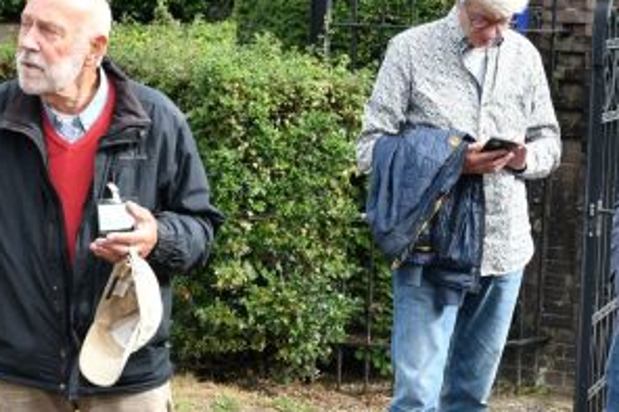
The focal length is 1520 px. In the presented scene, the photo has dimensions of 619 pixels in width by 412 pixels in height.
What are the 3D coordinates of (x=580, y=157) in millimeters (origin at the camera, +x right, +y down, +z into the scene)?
(1321, -235, 7424)

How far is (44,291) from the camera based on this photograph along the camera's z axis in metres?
3.75

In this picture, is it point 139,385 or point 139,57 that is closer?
point 139,385

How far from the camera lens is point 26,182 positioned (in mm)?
3776

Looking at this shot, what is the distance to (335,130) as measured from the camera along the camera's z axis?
7.13 meters

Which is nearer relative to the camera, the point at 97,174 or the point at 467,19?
the point at 97,174

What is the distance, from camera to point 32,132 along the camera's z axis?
3716 mm

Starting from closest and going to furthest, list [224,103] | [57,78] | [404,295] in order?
[57,78] → [404,295] → [224,103]

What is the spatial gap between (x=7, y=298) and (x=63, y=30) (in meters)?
0.69

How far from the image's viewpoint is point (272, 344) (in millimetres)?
7417

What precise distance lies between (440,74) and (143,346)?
1554 millimetres

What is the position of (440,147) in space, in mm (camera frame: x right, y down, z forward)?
(405, -182, 4714)

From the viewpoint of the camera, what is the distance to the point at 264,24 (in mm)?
8100

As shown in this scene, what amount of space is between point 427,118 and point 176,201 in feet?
3.81

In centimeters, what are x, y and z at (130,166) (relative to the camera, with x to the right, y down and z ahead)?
(-45, -10, 379)

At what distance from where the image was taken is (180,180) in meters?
3.96

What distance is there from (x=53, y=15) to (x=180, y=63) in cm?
364

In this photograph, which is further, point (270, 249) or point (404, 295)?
point (270, 249)

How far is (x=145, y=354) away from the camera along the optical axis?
382 cm

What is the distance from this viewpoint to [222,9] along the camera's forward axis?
30.4m

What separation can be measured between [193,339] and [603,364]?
6.46 ft

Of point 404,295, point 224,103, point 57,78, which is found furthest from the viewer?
point 224,103

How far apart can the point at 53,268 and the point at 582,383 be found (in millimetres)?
3180
